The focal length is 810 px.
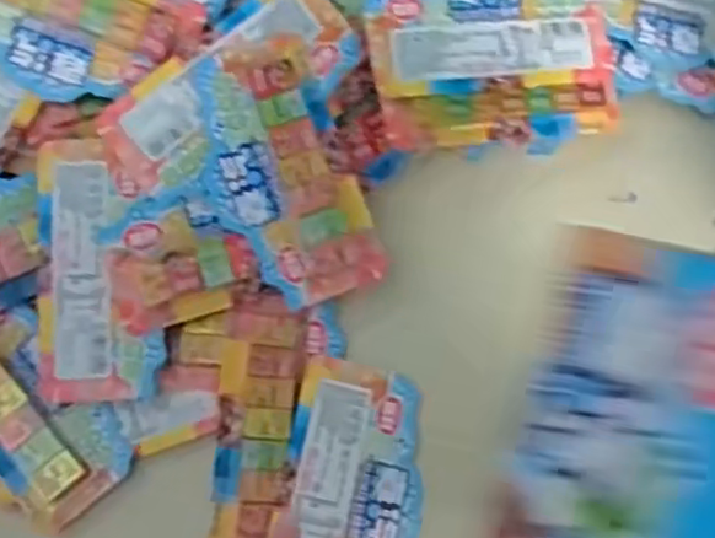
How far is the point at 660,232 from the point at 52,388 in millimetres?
369

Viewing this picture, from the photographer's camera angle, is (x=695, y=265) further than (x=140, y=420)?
No

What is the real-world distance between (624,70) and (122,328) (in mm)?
335

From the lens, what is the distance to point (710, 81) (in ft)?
1.689

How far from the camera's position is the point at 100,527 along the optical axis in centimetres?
43.8

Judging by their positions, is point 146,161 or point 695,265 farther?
point 146,161

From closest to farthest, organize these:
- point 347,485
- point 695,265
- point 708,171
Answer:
1. point 695,265
2. point 347,485
3. point 708,171

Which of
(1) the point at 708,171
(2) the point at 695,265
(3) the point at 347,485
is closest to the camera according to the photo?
(2) the point at 695,265

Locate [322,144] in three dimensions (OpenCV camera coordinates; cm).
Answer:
(-2.0, -7.0, 45.7)

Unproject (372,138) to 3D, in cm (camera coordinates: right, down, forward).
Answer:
(0.9, -7.5, 47.0)

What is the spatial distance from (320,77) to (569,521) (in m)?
0.300

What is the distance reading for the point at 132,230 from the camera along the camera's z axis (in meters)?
0.444

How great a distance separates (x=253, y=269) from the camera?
449mm

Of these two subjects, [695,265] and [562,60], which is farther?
[562,60]

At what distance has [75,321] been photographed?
1.451 ft

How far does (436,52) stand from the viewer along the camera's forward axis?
45.7 cm

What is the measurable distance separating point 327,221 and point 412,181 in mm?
79

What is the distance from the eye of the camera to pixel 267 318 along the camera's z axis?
45.6 centimetres

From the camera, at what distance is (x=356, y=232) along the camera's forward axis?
455mm

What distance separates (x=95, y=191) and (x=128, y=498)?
0.566ft

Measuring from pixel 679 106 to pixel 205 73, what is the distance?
283 mm

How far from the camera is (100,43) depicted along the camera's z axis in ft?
1.486

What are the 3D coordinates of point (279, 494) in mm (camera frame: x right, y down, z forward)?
(-42, 122, 431)
